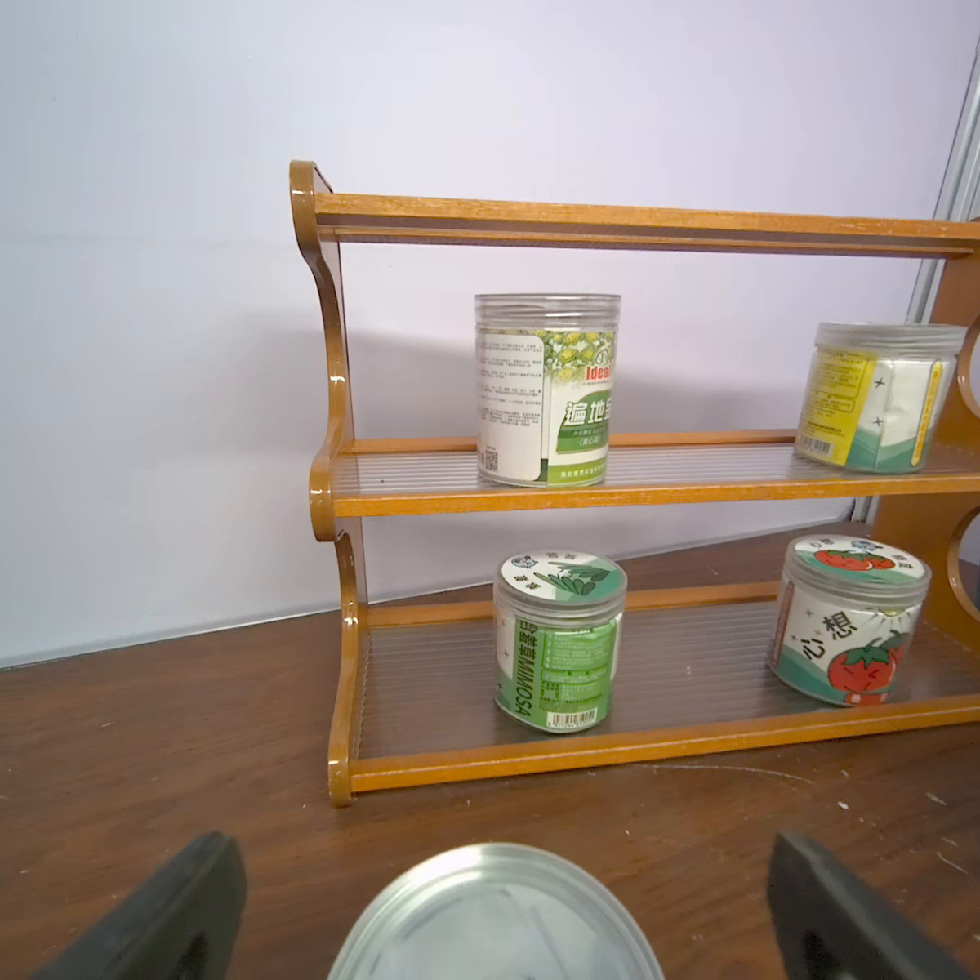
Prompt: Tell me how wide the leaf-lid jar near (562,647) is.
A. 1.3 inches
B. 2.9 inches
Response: B

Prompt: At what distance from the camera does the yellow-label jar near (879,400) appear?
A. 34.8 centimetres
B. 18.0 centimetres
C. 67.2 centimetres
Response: A

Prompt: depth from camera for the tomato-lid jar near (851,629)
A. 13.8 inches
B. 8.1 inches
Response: A

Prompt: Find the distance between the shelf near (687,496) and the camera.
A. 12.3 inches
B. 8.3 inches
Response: A

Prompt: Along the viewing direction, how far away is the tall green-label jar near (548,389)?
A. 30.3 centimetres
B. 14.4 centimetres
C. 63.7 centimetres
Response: A

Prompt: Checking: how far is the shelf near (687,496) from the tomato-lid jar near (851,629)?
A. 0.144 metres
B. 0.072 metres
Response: A

